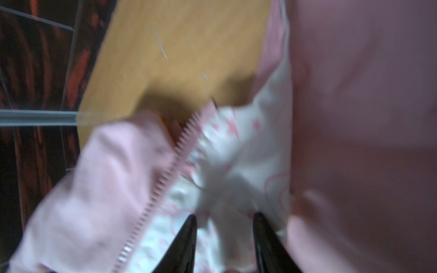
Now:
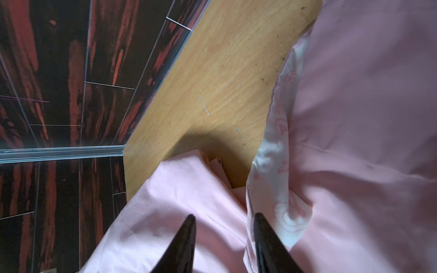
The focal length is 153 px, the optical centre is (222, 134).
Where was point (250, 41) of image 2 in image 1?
out of view
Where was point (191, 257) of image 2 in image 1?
on the gripper
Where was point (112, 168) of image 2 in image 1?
[64, 140]
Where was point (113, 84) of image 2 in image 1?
[34, 14]
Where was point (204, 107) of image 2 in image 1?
[160, 48]
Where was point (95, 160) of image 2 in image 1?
[38, 129]
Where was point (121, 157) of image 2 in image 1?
[75, 128]
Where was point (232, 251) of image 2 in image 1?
hidden
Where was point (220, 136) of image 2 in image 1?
[181, 88]
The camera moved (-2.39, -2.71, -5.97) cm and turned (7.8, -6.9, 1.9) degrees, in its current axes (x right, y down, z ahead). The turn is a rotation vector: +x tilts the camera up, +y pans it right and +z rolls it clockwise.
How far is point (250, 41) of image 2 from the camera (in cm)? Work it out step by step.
Same point in image 1: out of view, so can't triangulate
Estimated depth ≈ 20.4 cm
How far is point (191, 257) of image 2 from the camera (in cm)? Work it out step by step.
Same point in image 1: it moves with the camera, so can't triangulate
Estimated depth ≈ 8.0 cm
